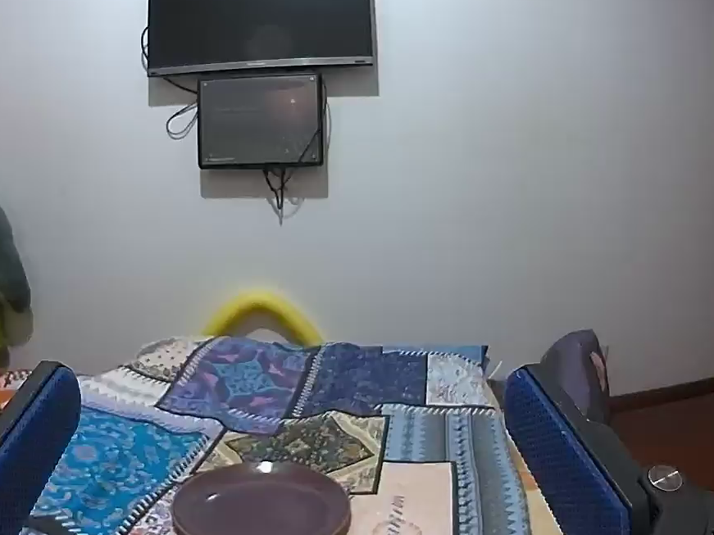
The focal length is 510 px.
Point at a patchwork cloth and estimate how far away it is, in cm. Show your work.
Location: (243, 383)
Edge pixels: (186, 365), (295, 397)
Apparent size = √((295 - 186)² + (397 - 365)²) = 114 px
True size ≈ 19.5 cm
Depth = focal length × true size / apparent size = 510 × 19.5 / 114 = 87.2 cm
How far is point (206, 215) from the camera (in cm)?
165.8
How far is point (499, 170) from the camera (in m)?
1.546
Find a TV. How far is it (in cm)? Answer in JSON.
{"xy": [274, 2], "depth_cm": 149.5}
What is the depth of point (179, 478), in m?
0.577
